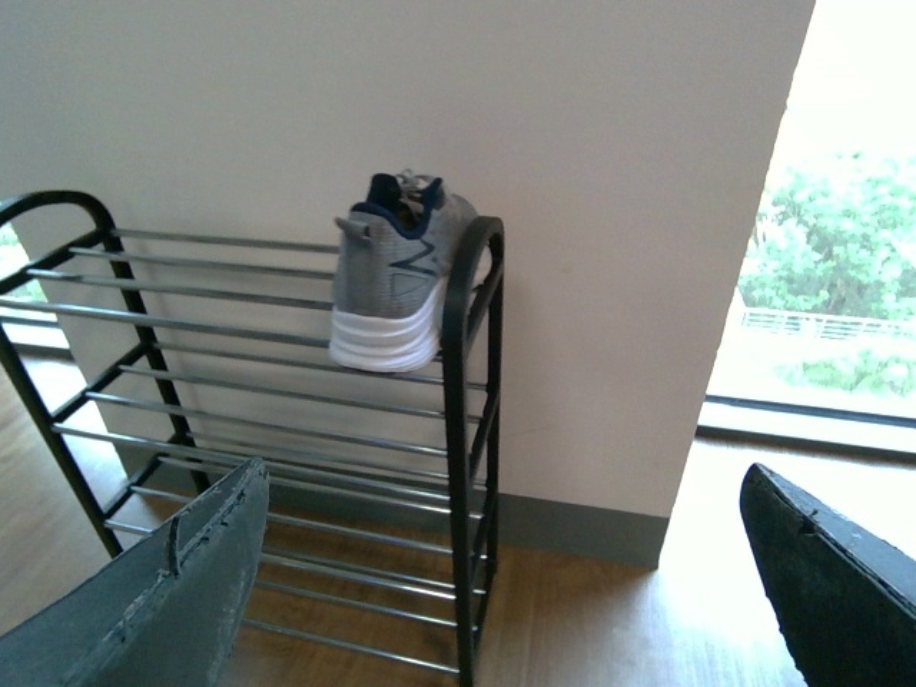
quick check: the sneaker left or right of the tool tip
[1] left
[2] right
[1]
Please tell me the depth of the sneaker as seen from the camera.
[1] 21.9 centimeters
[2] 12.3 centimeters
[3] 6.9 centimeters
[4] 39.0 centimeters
[4]
